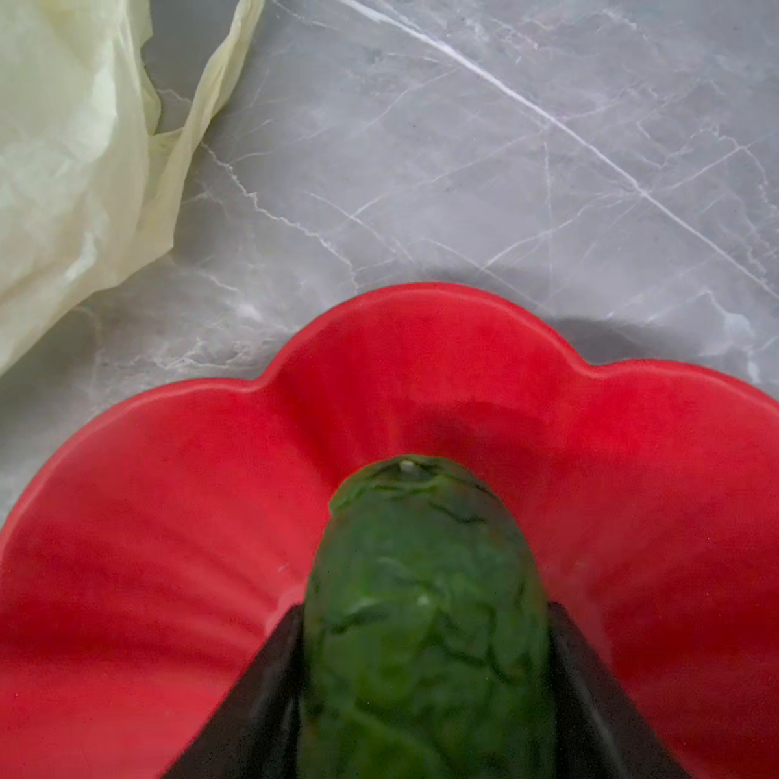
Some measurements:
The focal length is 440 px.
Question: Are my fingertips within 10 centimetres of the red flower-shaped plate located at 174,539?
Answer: Yes.

